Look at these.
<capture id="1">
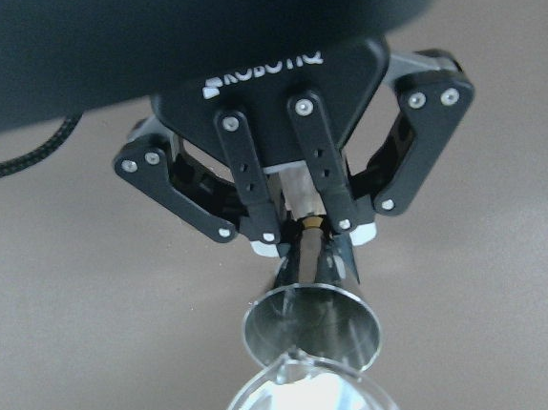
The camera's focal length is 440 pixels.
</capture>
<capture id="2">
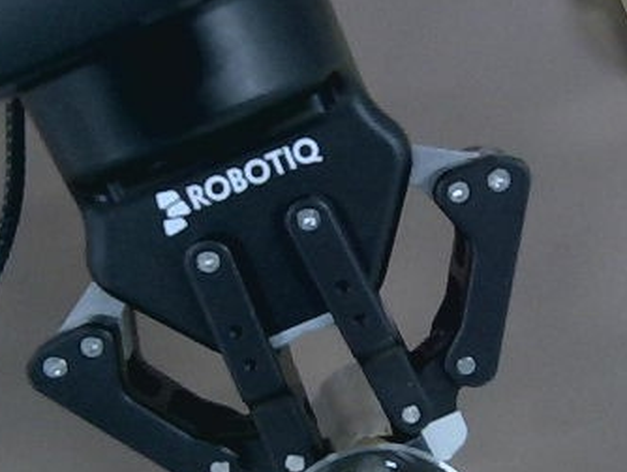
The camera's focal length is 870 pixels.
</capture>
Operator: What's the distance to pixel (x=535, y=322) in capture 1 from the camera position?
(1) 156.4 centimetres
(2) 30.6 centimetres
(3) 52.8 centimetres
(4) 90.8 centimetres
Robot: (2)
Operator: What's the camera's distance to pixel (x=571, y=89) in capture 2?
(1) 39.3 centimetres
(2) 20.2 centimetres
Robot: (1)
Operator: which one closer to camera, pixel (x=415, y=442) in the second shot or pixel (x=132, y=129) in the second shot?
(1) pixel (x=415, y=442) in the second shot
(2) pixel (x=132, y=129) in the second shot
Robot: (2)
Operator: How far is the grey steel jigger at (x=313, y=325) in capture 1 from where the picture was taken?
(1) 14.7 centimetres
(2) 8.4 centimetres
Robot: (1)
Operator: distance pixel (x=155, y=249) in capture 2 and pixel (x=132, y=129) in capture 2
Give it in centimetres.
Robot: 2.8 centimetres
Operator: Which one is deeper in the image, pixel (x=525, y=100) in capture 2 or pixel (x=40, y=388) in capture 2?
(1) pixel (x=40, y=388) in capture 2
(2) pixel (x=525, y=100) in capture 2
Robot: (2)
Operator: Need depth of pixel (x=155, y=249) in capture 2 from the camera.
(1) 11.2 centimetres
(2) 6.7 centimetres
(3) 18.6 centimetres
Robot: (3)
